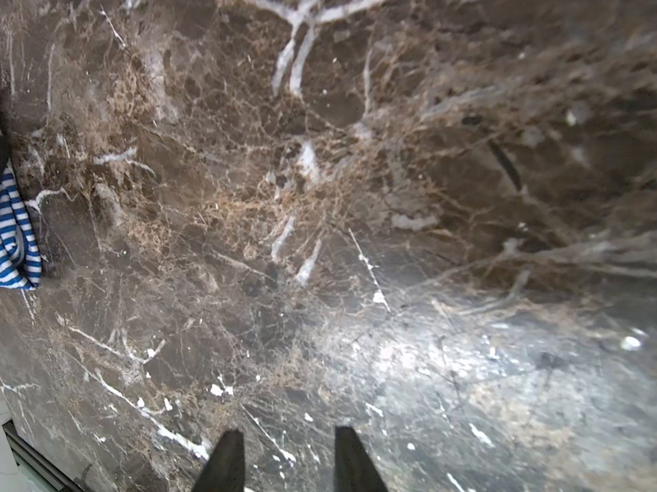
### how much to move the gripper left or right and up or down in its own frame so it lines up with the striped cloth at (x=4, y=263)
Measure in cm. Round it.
left by 25 and down by 6

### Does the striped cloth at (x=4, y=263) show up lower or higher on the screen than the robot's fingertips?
higher

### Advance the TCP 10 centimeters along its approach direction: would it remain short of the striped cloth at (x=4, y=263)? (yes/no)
yes

